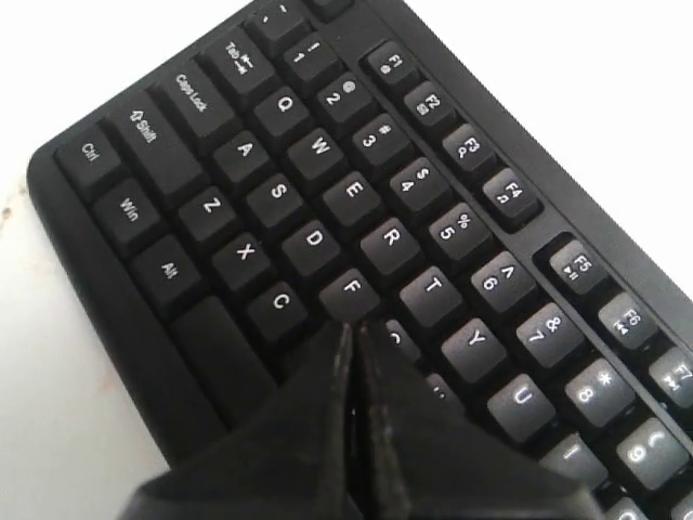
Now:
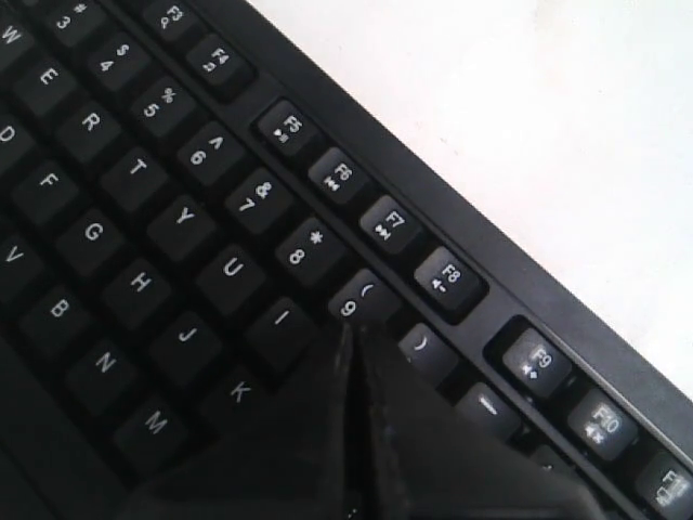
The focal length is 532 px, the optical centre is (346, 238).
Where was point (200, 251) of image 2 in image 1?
[492, 375]
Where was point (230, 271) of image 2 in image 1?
[520, 399]
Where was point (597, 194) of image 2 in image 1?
out of view
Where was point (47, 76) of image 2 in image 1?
[352, 189]
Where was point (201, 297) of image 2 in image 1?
[492, 419]
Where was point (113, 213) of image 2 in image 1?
[409, 326]
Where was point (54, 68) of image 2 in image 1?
[359, 183]
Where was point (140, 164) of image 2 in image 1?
[435, 282]
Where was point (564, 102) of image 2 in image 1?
out of view
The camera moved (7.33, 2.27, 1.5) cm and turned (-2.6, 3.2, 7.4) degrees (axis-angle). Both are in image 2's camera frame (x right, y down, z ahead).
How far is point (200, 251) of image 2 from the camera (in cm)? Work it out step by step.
Match in image 1: (492, 375)
Lens distortion: small
Corrected for the turn = (492, 375) rotated by (2.6, -3.2, -7.4) degrees = (474, 330)
Disparity in x = 474 − 200 = 274 px
Pixels from centre = 474 − 346 = 128 px
Depth = (focal length × move right − pixels from centre × move ahead) / disparity = (532 × 7.33 − 128 × 1.5) / 274 = (3899.56 − 192) / 274 = 3707.56 / 274 = 13.5 cm
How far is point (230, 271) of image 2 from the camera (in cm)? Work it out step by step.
Match in image 1: (520, 399)
Lens distortion: small
Corrected for the turn = (520, 399) rotated by (2.6, -3.2, -7.4) degrees = (503, 349)
Disparity in x = 503 − 230 = 273 px
Pixels from centre = 503 − 346 = 157 px
Depth = (focal length × move right − pixels from centre × move ahead) / disparity = (532 × 7.33 − 157 × 1.5) / 273 = (3899.56 − 235.5) / 273 = 3664.06 / 273 = 13.4 cm
